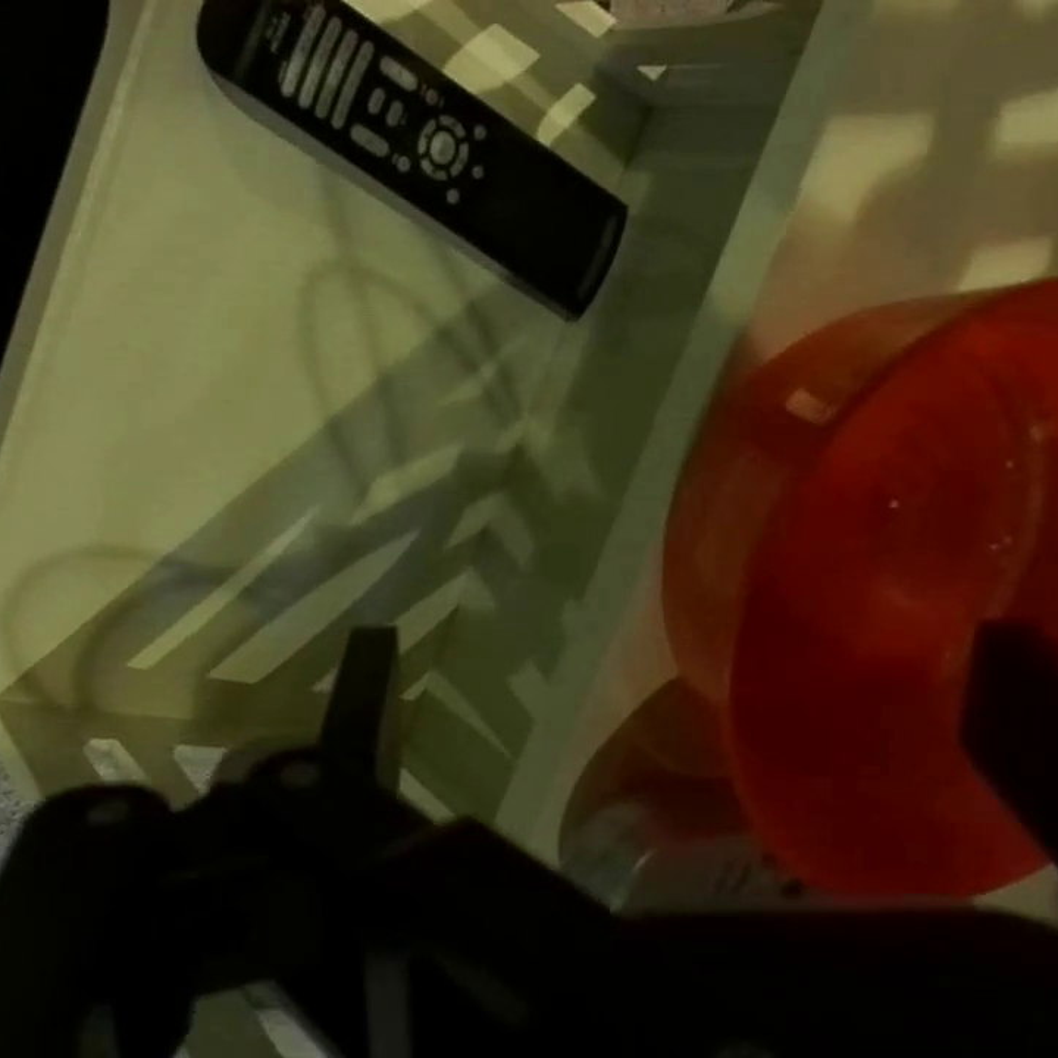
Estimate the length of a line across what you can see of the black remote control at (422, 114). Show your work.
Real span ≈ 5.5 cm
Edge pixels: (377, 184), (447, 77)
Span in the image = √((447 − 377)² + (184 − 77)²) = 128 px
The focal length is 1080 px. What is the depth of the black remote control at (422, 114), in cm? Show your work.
Depth = focal length × real span / span in the image = 1080 × 5.5 / 128 = 46.4 cm
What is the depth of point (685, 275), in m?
0.531
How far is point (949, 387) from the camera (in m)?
0.218
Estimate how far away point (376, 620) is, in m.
0.573
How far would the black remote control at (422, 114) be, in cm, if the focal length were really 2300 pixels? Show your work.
Depth = focal length × real span / span in the image = 2300 × 5.5 / 128 = 98.8 cm
